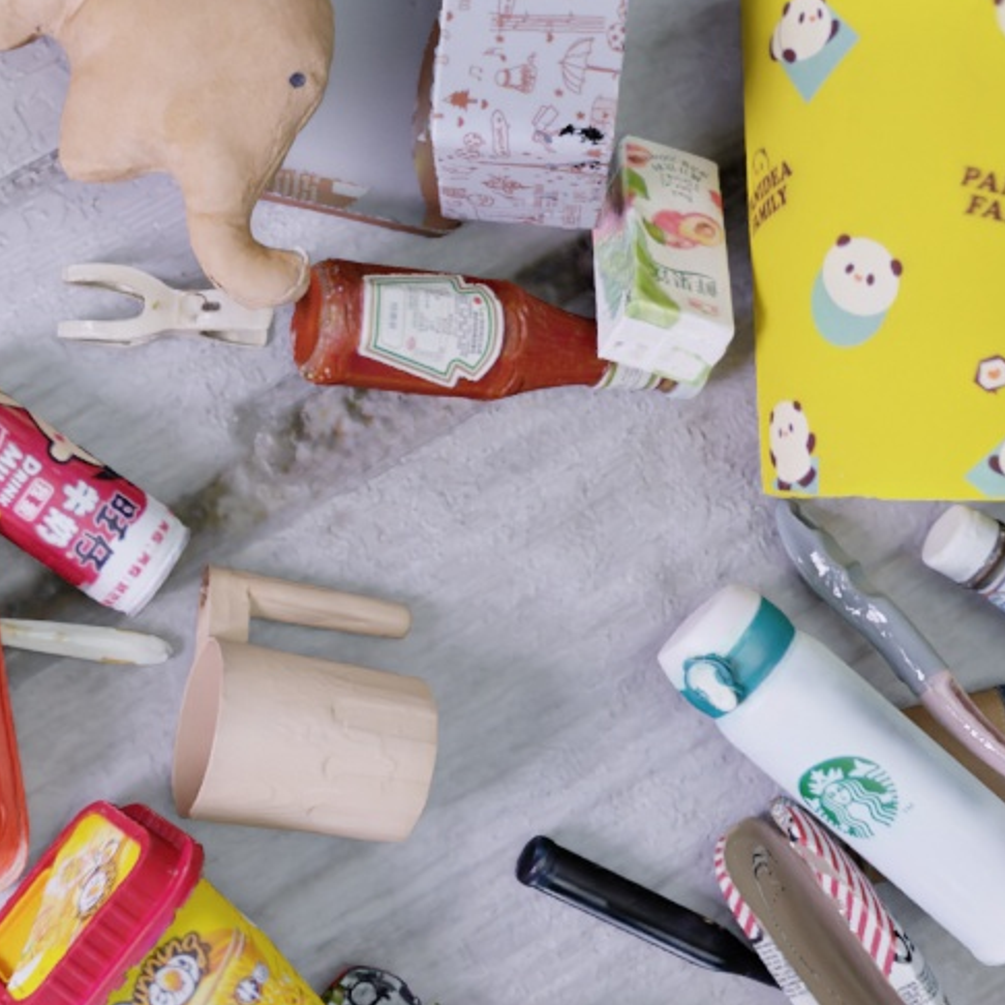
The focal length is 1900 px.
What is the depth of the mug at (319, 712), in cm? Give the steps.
Edge pixels: (303, 583), (303, 832)
Real span ≈ 11.5 cm
Apparent span = 832 − 583 = 249 px
Distance = focal length × real span ÷ apparent span = 1900 × 11.5 ÷ 249 = 87.8 cm
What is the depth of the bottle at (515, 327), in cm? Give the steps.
Edge pixels: (291, 354), (692, 391)
Real span ≈ 19.1 cm
Apparent span = √((692 − 291)² + (391 − 354)²) = 403 px
Distance = focal length × real span ÷ apparent span = 1900 × 19.1 ÷ 403 = 90.0 cm
